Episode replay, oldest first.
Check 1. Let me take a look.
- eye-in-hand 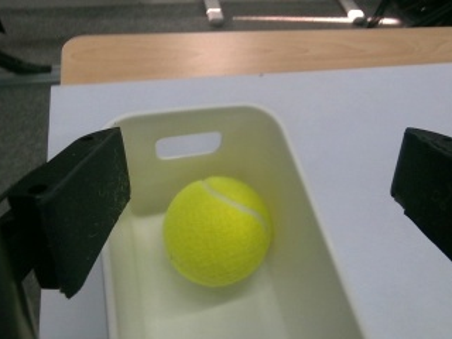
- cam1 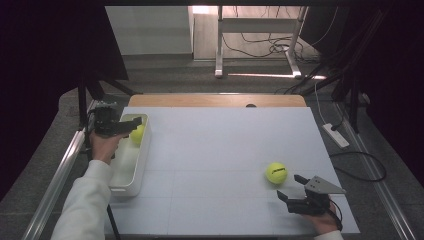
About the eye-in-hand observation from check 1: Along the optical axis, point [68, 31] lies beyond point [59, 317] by 112.1 centimetres.
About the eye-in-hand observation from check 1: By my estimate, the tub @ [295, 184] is 15.7 centimetres from the camera.
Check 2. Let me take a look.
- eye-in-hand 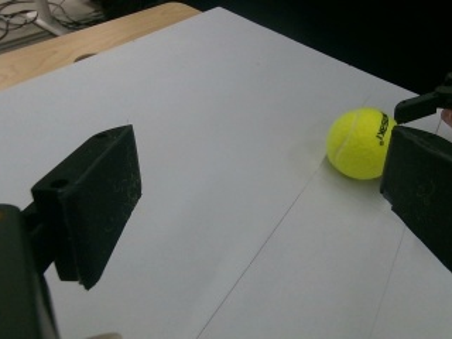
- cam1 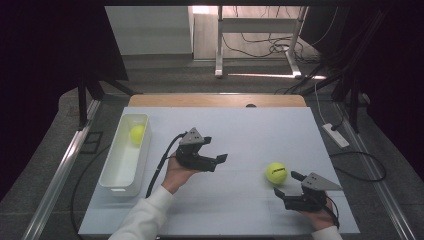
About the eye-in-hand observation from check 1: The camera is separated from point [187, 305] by 20.4 centimetres.
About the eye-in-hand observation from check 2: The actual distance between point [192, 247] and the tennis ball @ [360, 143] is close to 16.2 centimetres.
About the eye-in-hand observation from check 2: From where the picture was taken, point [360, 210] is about 27.0 centimetres away.
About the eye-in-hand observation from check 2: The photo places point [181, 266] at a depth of 21.6 centimetres.
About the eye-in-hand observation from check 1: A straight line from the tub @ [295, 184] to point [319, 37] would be 33.3 centimetres long.
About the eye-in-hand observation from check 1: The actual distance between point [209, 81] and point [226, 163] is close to 13.9 centimetres.
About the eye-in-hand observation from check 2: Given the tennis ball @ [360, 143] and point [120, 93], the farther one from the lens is point [120, 93].
